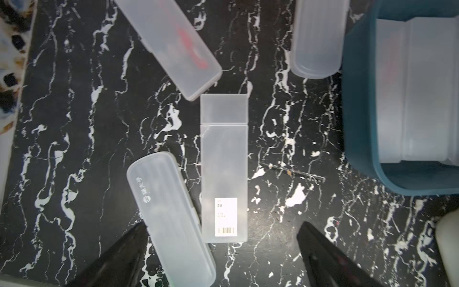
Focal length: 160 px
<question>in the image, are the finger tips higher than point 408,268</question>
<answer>Yes</answer>
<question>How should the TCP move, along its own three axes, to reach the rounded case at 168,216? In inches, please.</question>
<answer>Left: 3.4 in; down: 4.8 in; forward: 4.3 in</answer>
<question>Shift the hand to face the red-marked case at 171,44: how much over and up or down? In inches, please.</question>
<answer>Left: 2.9 in; up: 3.9 in</answer>
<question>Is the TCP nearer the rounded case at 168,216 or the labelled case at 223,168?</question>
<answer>The labelled case</answer>
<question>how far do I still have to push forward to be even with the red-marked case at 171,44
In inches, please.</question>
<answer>7.8 in</answer>
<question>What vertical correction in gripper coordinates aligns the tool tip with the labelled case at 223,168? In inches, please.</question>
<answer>Down: 2.2 in</answer>
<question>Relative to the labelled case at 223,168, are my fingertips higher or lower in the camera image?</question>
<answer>Lower</answer>
